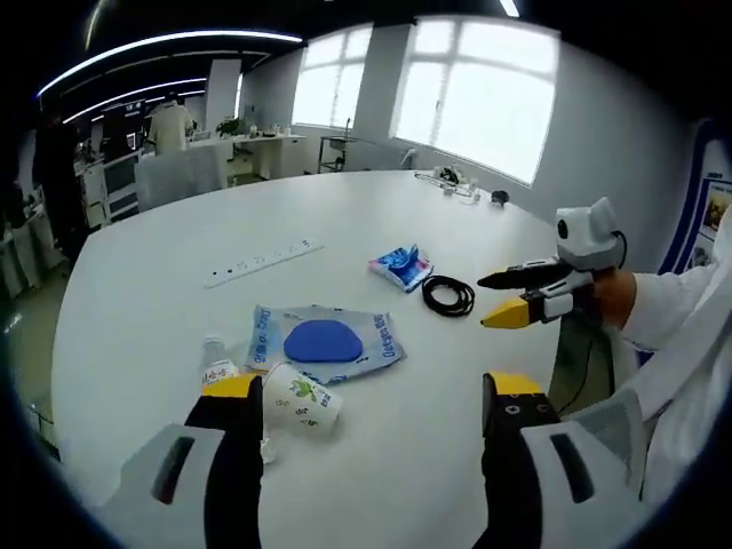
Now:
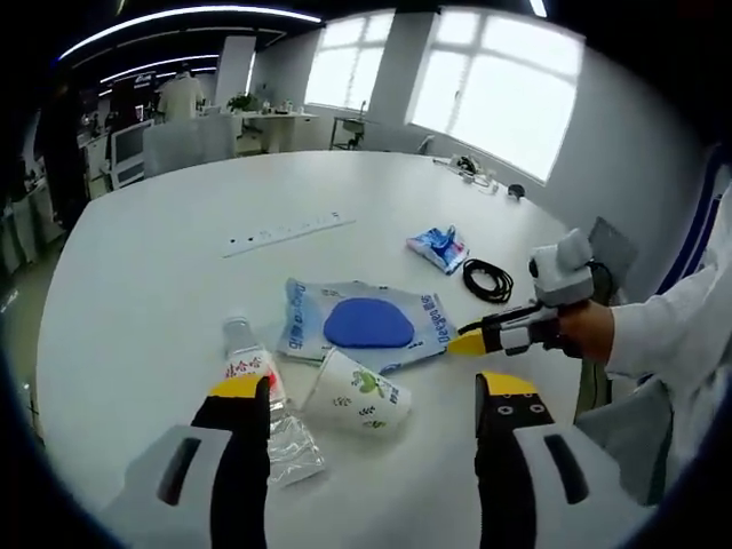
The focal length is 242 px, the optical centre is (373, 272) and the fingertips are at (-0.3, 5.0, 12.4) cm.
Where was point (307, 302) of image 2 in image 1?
[272, 325]
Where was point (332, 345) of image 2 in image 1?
[291, 360]
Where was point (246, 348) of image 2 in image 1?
[217, 361]
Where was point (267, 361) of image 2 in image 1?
[232, 372]
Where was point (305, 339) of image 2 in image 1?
[268, 355]
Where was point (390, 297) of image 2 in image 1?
[344, 318]
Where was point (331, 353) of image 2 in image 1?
[277, 366]
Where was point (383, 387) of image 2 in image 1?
[317, 393]
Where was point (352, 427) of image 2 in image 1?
[294, 424]
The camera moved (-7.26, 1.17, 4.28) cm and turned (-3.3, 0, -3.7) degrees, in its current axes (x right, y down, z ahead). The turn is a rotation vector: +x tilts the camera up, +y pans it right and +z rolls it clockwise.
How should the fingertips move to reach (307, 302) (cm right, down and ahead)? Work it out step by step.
In image 1: (272, 325)
Lens distortion: too large to triangulate
Depth ≈ 28.5 cm
Right of the camera = (x - centre x) * depth / focal length = (307 - 373) * 28.5 / 242 = -7.8 cm
Down from the camera = (y - centre y) * depth / focal length = (302 - 272) * 28.5 / 242 = 3.5 cm
Offset = (right, down, depth) - fingertips = (-7.8, 3.5, 28.5) - (-0.3, 5.0, 12.4) = (-7.5, -1.5, 16.1) cm
Between the fingers? no
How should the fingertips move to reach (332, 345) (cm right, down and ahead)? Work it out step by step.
In image 1: (291, 360)
Lens distortion: too large to triangulate
Depth ≈ 25.8 cm
Right of the camera ≈ -4.5 cm
Down from the camera ≈ 8.1 cm
Offset = (right, down, depth) - fingertips = (-4.5, 8.1, 25.8) - (-0.3, 5.0, 12.4) = (-4.2, 3.1, 13.4) cm
Between the fingers? no
